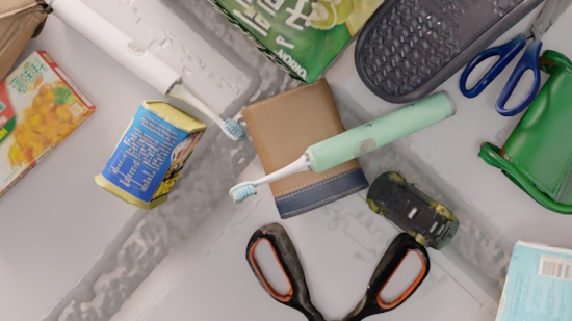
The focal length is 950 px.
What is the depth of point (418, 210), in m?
0.880
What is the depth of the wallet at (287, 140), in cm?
90.2
